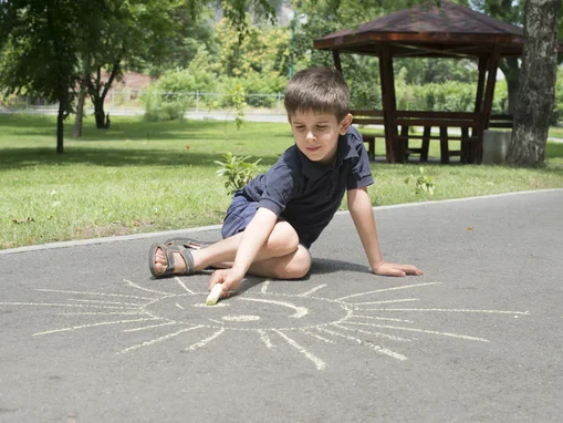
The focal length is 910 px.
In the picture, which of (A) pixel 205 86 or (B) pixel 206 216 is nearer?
(B) pixel 206 216

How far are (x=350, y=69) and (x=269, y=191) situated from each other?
2641cm

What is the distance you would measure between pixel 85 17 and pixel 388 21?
6112mm

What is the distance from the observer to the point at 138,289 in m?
4.94

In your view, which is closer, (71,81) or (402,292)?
(402,292)

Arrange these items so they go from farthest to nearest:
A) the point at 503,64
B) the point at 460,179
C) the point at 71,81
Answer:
the point at 503,64 > the point at 71,81 > the point at 460,179

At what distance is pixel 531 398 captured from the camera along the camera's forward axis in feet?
10.5

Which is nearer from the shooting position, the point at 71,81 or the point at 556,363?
the point at 556,363

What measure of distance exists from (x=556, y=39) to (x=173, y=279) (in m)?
12.2

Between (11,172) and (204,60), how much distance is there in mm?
58424

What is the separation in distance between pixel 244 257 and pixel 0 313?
1.23m

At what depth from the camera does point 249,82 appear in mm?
57911

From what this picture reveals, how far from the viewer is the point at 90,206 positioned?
27.3 feet

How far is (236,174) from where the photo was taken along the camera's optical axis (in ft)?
25.4

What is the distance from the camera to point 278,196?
4.89 meters

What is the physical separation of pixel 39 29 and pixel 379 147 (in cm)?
994

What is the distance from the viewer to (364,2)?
1783cm

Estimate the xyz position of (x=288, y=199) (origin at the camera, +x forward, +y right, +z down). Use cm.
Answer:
(495, 4, -6)

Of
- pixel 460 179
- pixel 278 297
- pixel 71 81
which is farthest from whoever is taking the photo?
pixel 71 81

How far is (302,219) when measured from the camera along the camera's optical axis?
5.27 metres

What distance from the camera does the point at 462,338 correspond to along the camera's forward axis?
401 centimetres

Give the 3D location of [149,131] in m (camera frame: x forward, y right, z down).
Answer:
(33.76, -4.89, -2.98)

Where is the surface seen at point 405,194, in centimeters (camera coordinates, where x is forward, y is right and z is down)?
(1031, 140, -19)
